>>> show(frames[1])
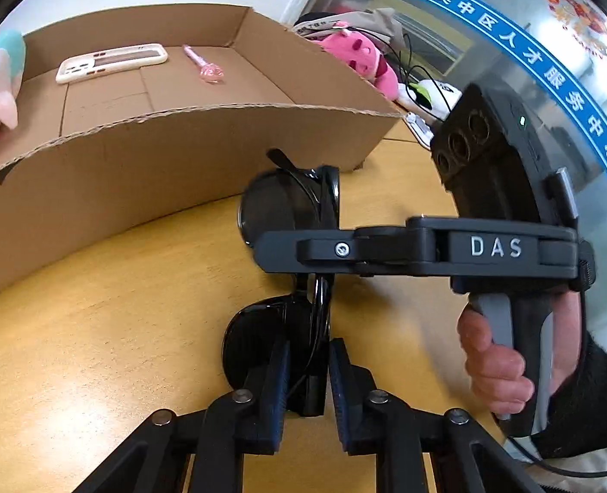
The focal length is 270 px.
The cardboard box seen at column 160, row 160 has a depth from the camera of 4.5 inches.
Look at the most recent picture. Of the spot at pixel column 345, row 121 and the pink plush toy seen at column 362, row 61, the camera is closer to the spot at pixel column 345, row 121.
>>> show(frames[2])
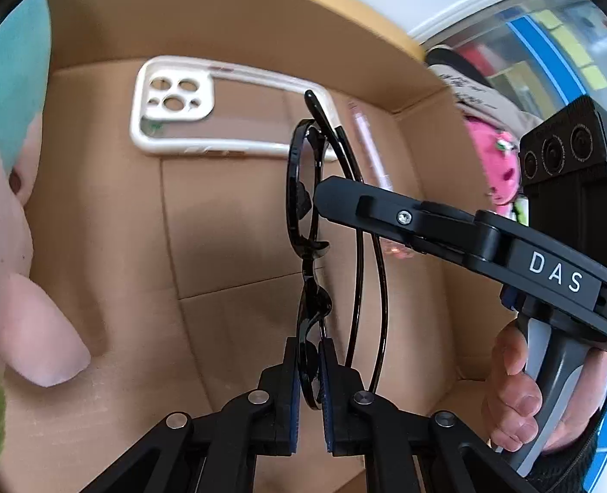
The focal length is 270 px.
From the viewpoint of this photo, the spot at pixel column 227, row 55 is 6.4 inches away.
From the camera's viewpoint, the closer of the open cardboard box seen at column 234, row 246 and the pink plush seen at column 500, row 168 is the open cardboard box.
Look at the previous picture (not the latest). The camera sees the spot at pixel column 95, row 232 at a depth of 4.8 inches.
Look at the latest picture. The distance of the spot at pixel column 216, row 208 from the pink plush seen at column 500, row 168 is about 16.4 inches.
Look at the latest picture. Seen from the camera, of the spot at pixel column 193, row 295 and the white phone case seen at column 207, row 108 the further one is the white phone case seen at column 207, row 108.
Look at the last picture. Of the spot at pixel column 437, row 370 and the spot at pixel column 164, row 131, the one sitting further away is the spot at pixel column 437, row 370.
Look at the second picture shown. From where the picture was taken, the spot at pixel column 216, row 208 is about 5.8 inches away.
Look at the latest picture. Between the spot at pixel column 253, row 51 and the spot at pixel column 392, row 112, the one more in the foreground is the spot at pixel column 253, row 51.
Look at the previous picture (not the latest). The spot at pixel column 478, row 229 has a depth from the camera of 2.8 inches.
